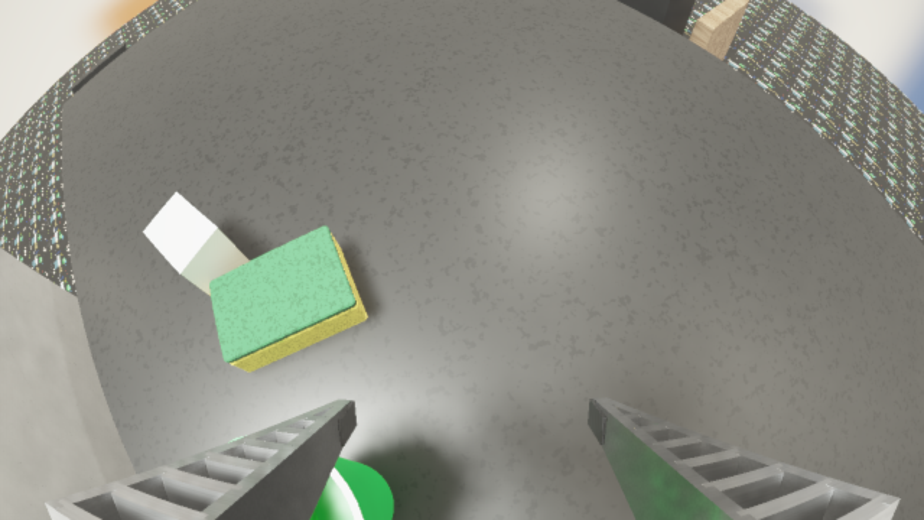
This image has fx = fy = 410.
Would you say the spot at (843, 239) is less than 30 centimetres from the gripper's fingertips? nope
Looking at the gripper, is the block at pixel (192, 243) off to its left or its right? left
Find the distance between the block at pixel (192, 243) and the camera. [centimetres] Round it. about 24 centimetres
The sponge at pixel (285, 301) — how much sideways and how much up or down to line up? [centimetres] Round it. left: 12 centimetres, then up: 1 centimetre
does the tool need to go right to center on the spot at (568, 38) yep
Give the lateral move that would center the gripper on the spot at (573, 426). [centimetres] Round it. right: 6 centimetres
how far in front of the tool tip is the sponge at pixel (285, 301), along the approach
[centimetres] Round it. about 13 centimetres
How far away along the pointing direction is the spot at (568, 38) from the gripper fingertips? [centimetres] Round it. about 32 centimetres
